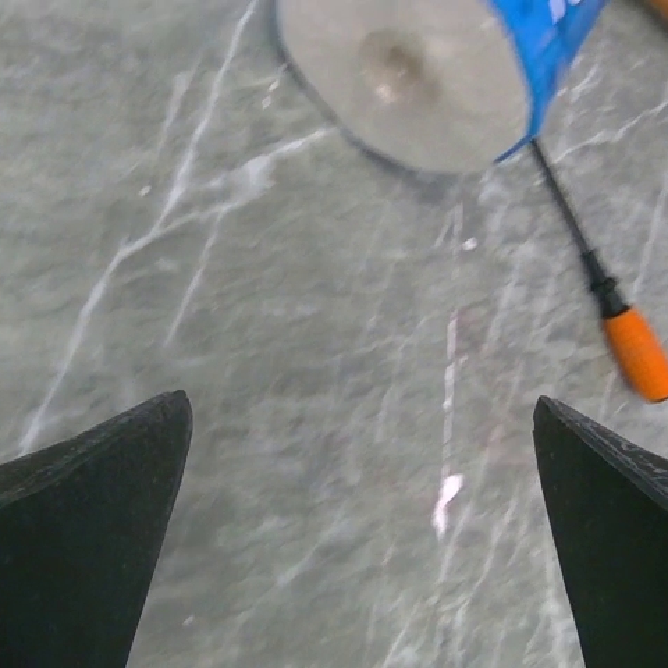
Query: Moving straight at a fixed speed, which of the white roll located at column 408, row 63 or the screwdriver located at column 642, row 358 would take the camera more seconds to touch?
Result: the screwdriver
Query: Under the convention that brightness falls off with distance from the lens in a depth image, which object shows up more brightly, the screwdriver located at column 642, row 358 or the white roll located at column 408, row 63?
Result: the white roll
Query: After a horizontal flip of this photo, the screwdriver located at column 642, row 358 would be on which side of the gripper: right or left?
Result: left
Query: In which direction, leftward or rightward from the camera, would a sideways sweep of the white roll located at column 408, row 63 bring it into contact with the screwdriver located at column 642, row 358?
Result: rightward
